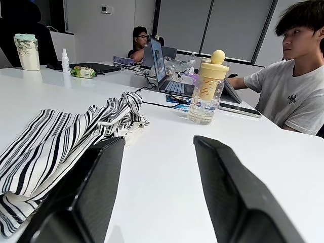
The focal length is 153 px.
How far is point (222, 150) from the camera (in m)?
0.071
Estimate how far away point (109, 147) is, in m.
0.077
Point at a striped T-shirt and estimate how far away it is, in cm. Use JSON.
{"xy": [56, 136], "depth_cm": 26.4}
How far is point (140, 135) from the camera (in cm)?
35.1
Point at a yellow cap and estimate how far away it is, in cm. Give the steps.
Location: (213, 71)
Edges: (212, 78), (218, 50)
Size in the image = √((218 − 212)² + (78 − 50)²) = 29 px
True size ≈ 7.0 cm
Depth = focal length × true size ÷ size in the image = 153 × 7.0 ÷ 29 = 36.9 cm
